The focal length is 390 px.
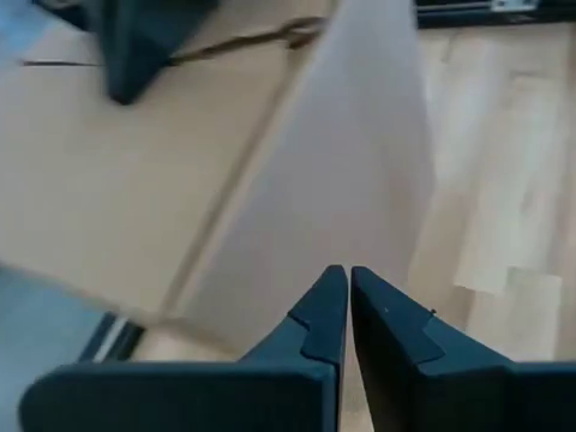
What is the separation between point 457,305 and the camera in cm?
35.5

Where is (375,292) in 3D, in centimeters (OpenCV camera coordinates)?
(1.9, 1.7, 8.5)

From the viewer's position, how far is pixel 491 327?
0.33m

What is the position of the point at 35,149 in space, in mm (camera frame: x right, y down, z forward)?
(-136, -36, 219)

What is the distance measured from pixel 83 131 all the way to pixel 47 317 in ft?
6.34

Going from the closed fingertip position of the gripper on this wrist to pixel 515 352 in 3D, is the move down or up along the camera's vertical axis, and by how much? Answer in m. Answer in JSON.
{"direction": "down", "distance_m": 0.096}

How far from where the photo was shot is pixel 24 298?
192.7 centimetres

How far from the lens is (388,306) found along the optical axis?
77 mm

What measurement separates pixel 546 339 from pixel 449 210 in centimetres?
15.2

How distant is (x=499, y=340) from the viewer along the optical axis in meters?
0.33

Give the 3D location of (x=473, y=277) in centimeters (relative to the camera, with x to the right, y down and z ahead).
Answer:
(17.9, 6.0, 36.1)

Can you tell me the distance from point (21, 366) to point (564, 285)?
2.03m

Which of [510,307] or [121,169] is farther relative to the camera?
[510,307]

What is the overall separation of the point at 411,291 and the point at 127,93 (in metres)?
0.30

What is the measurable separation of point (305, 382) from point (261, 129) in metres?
0.15

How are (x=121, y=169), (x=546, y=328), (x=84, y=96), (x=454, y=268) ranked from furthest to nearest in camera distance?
(x=454, y=268) → (x=546, y=328) → (x=84, y=96) → (x=121, y=169)

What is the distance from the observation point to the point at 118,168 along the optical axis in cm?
18.8

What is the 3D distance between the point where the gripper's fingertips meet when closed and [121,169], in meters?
0.13

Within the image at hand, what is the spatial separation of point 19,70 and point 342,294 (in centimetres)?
29.2

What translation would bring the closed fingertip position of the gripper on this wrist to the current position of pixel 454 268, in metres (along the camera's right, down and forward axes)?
(0.147, 0.032, 0.265)

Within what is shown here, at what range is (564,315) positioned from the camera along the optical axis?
0.31m

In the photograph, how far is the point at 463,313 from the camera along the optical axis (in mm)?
349

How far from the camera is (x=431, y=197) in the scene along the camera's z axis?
0.42 metres

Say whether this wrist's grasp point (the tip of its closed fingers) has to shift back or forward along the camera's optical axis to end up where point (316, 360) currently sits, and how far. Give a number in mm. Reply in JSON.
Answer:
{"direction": "back", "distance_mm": 50}

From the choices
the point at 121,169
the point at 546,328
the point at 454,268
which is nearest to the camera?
the point at 121,169

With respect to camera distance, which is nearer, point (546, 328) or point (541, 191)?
point (546, 328)

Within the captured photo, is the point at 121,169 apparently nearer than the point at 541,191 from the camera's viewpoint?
Yes
